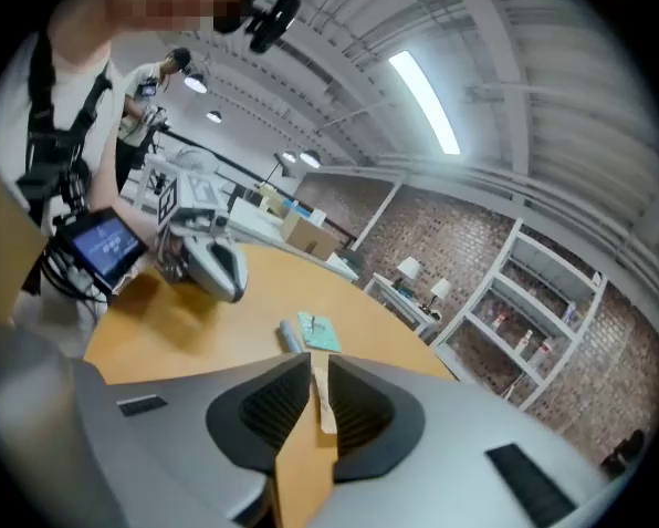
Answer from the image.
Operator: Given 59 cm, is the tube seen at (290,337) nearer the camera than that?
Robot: Yes
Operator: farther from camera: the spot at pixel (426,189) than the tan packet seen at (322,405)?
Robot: Yes
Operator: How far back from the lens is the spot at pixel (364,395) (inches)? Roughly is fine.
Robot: ~3 in
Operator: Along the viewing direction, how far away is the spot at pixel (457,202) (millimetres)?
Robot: ~1829 mm
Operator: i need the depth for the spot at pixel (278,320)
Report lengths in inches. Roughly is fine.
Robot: ~11 in
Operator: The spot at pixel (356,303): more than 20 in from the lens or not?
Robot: Yes
